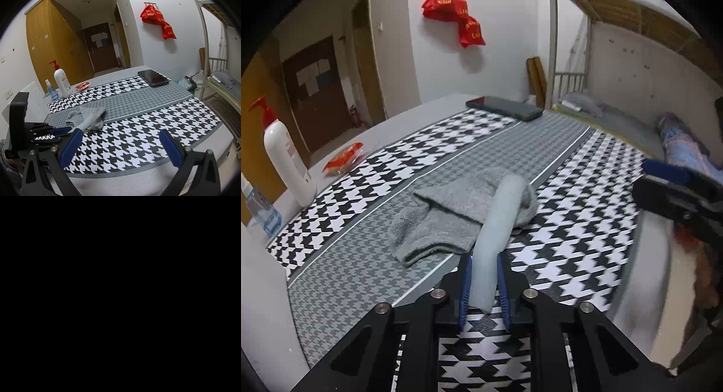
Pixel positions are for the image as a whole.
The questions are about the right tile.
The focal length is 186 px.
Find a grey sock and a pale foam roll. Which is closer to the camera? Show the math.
Grey sock: pixel (458, 211), depth ≈ 15.8 cm
Pale foam roll: pixel (497, 232), depth ≈ 13.4 cm
Compare the depths: 13.4 < 15.8
Closer: pale foam roll
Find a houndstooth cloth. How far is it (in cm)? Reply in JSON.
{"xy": [572, 241], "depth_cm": 14.5}
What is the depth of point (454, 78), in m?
1.143
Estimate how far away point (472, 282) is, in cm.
11.8
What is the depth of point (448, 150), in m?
0.248
